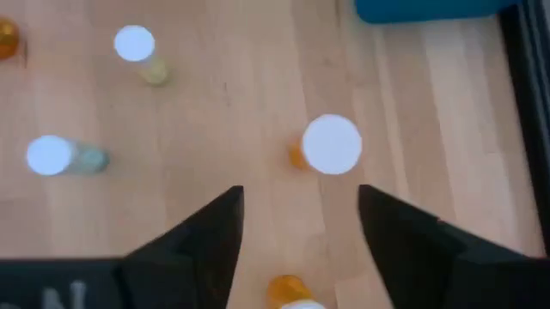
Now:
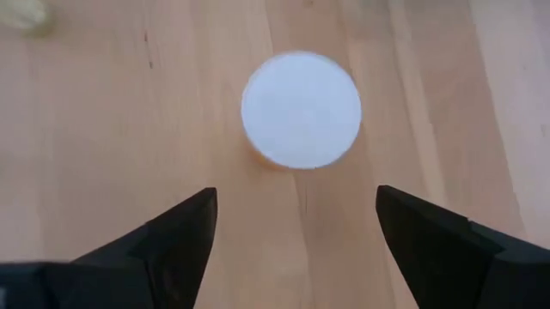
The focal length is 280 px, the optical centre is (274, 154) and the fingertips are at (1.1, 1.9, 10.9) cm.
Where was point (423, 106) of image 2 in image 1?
[397, 132]
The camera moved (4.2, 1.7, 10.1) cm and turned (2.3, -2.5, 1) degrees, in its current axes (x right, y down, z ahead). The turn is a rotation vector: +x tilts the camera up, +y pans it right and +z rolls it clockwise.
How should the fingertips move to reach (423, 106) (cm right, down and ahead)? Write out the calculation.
In image 1: (397, 132)
Lens distortion: small
Without the rotation = (397, 132) rotated by (-2.3, 2.5, -1) degrees = (411, 141)
Disparity in y = 141 - 106 = 35 px
Pixels from centre = 141 - 154 = -13 px
Depth = (focal length * move down - pixels from centre * move ahead) / disparity = (280 * 1.7 - (-13) * 10.1) / 35 = (476 - (-131.3)) / 35 = 607.3 / 35 = 17.4 cm
Right of the camera = (x - centre x) * depth / focal length = (423 - 274) * 17.4 / 280 = 9.3 cm
Down from the camera = (y - centre y) * depth / focal length = (106 - 154) * 17.4 / 280 = -3.0 cm
Offset = (right, down, depth) - fingertips = (9.3, -3.0, 17.4) - (1.1, 1.9, 10.9) = (8.2, -4.9, 6.5) cm
Between the fingers? no
